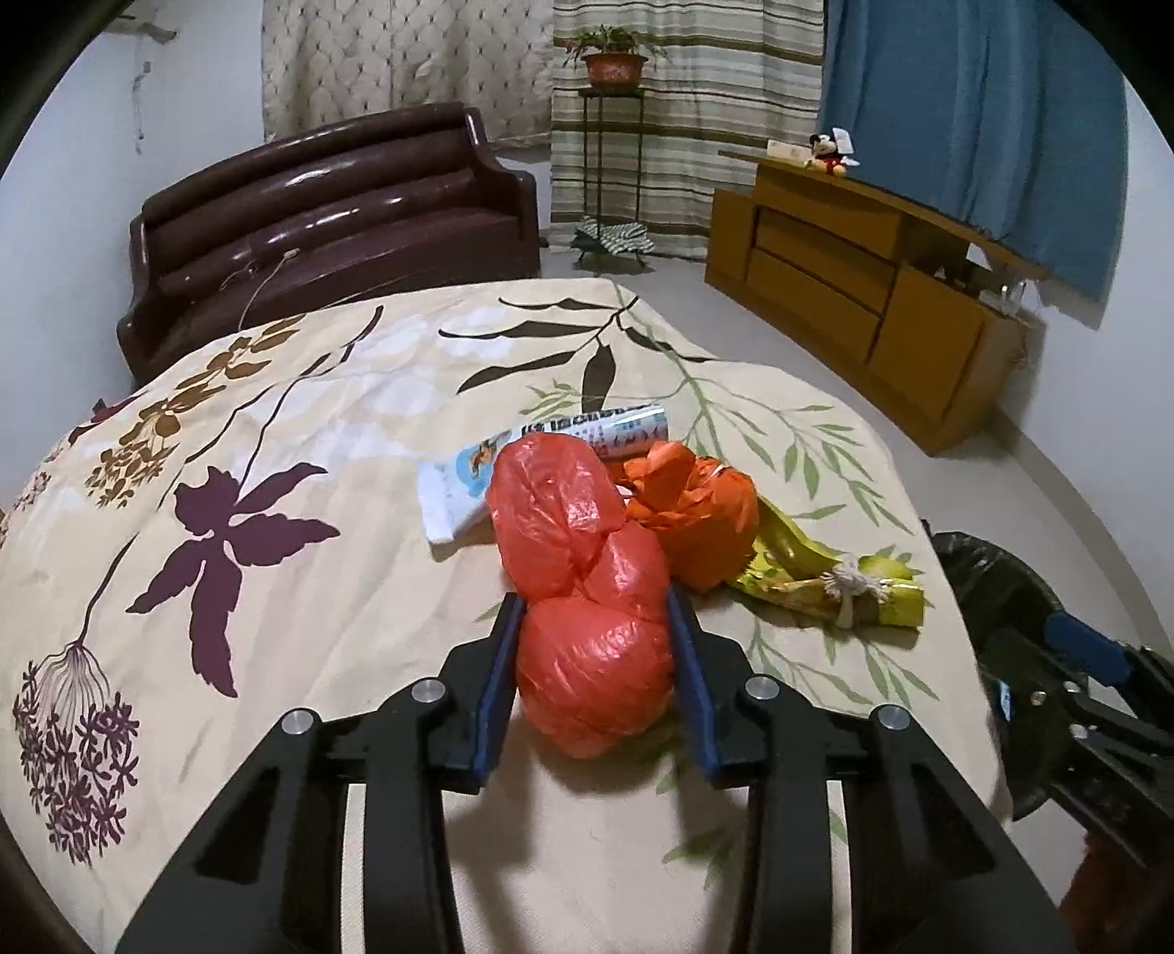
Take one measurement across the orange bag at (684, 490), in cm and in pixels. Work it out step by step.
Real size ≈ 5.1 cm
Endpoints: (652, 446), (742, 569)
Apparent size = √((742 - 652)² + (569 - 446)²) = 152 px
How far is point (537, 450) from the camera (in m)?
0.132
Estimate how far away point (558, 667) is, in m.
0.096
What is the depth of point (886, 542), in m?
0.157
